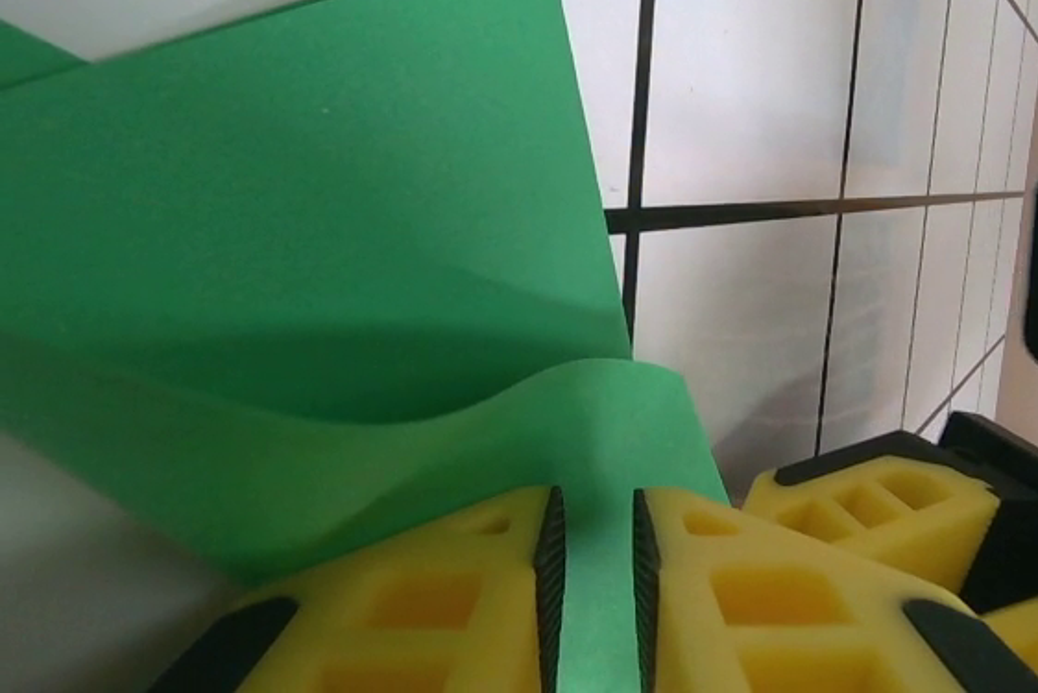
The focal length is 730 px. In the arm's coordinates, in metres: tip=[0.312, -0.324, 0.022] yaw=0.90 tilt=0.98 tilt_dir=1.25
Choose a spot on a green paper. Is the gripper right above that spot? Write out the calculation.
Green paper: pixel (322, 207)
Going straight down, the gripper lands at: (581, 513)
Offset right in the picture ~ -0.030 m
Offset up in the picture ~ 0.043 m
Picture right, in the arm's axes = (cos(yaw), sin(yaw)) = (cos(0.90), sin(0.90)) = (0.622, 0.783)
Picture up, in the arm's axes = (-sin(yaw), cos(yaw)) = (-0.783, 0.622)
Move = offset right * picture right + offset up * picture up = -0.030 * (0.622, 0.783) + 0.043 * (-0.783, 0.622) = (-0.052, 0.003) m
New position = tip + move = (0.312, -0.324) + (-0.052, 0.003) = (0.260, -0.321) m
Distance to move = sqrt((-0.052)**2 + 0.003**2) = 0.052 m
Lined up (within 0.02 m)? 0.052 >= 0.02, so no
